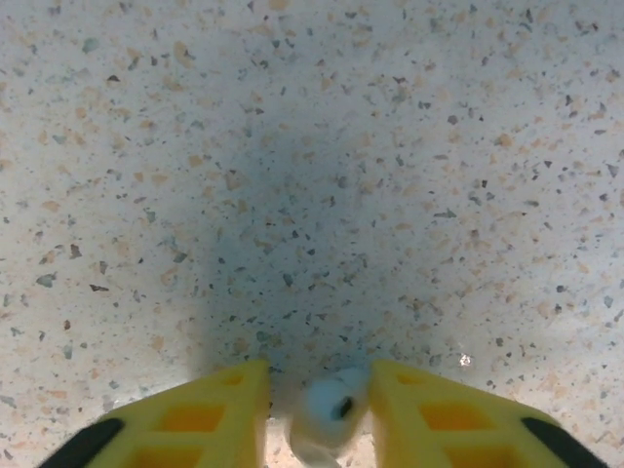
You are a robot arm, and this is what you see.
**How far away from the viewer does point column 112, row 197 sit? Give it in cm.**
8.8 cm

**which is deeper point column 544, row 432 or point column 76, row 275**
Point column 76, row 275

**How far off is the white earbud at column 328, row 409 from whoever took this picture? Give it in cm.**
8.8 cm

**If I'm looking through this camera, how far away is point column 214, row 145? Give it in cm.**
8.8 cm

